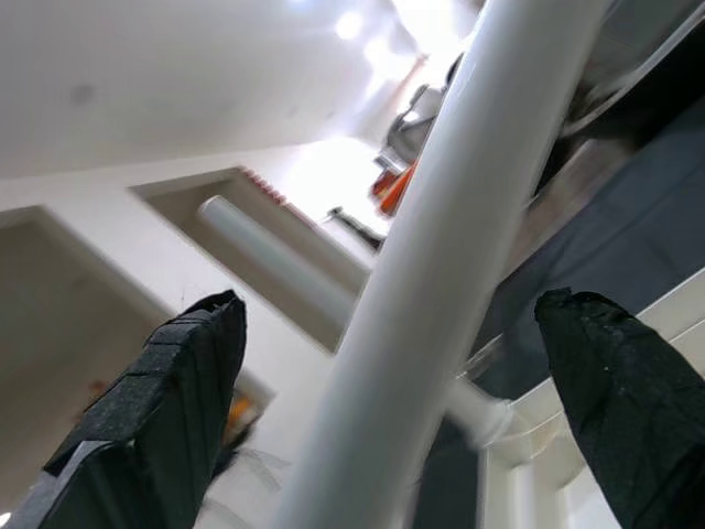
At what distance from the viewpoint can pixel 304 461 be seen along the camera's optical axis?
7.8cm

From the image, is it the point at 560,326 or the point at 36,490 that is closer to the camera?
the point at 36,490

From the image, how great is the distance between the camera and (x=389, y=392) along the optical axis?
0.08 m

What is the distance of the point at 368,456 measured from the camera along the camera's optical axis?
7.4cm

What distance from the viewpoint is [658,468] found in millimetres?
65

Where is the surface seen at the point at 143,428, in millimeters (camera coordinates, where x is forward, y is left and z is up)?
(61, 29, -24)

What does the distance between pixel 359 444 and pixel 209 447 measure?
1.14 inches

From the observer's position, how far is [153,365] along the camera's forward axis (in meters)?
0.07

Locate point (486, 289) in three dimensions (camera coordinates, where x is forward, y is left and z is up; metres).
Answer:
(0.091, -0.026, -0.007)

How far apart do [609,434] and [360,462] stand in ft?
0.14

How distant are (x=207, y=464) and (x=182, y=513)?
0.01 metres

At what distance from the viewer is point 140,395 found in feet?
0.22

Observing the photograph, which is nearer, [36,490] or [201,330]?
[36,490]

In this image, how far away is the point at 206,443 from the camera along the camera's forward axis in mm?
81

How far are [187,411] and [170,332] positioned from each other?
15 mm

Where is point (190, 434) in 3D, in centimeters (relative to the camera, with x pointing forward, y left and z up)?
(7.4, 2.7, -3.0)

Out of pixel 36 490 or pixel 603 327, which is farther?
pixel 603 327

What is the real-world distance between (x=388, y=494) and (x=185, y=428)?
1.38 inches

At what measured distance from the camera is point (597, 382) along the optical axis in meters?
0.08

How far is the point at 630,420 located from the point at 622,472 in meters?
0.01

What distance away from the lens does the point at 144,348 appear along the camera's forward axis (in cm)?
7.7
